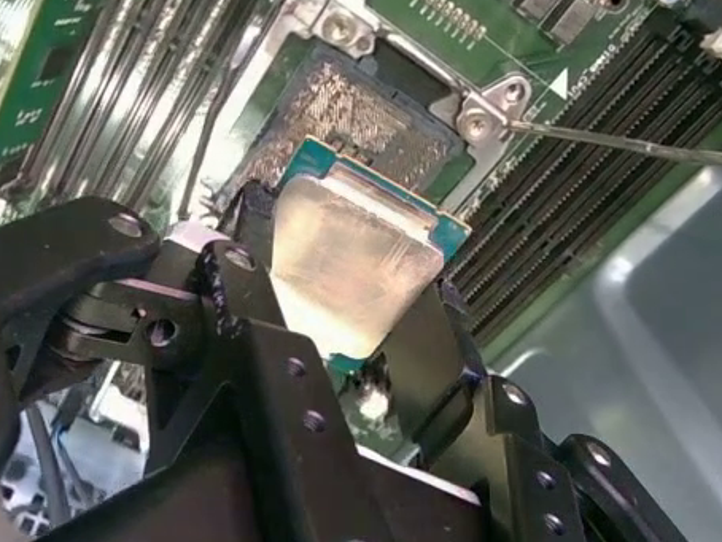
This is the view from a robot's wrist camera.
Operator: Does the spot at pixel (134, 70) fall at a range of less than 0.1m from the camera? Return a boolean.
Robot: false
Operator: depth of the spot at pixel (159, 29)
Report lengths in m. Leave out the unit.
Robot: 0.164
Operator: Estimate how far the cpu seen at (355, 250) lies from the spot at pixel (337, 310) in the physical scene. Report lengths in m. Leave out the unit.
Robot: 0.016
Operator: depth of the cpu seen at (355, 250)
Report lengths in m. Leave out the unit.
Robot: 0.146
Operator: Tell me the distance between the camera and the spot at pixel (337, 310). Report lengths in m. Leave out the unit.
Robot: 0.151
Operator: Can you estimate how far the spot at pixel (145, 199) is from the spot at pixel (159, 29) (m)? Leave out the unit.
Robot: 0.051
Operator: Between the spot at pixel (164, 499) and the spot at pixel (663, 426), which is nearer the lens?
Robot: spot at pixel (164, 499)
Operator: How much distance separates the camera from the spot at pixel (595, 360) (m)? Leave out the unit.
Robot: 0.199
